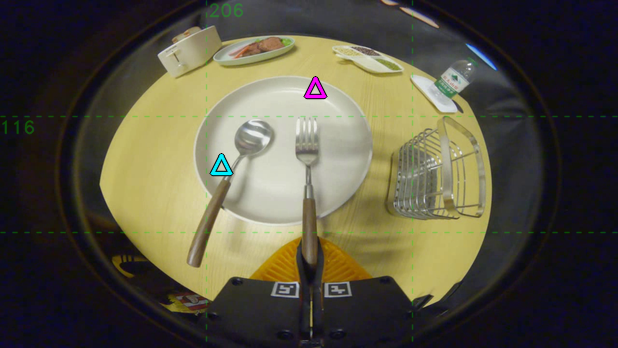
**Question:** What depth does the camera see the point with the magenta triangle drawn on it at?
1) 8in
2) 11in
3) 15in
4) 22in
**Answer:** 1

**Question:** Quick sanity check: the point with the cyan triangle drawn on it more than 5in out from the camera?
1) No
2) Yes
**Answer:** 2

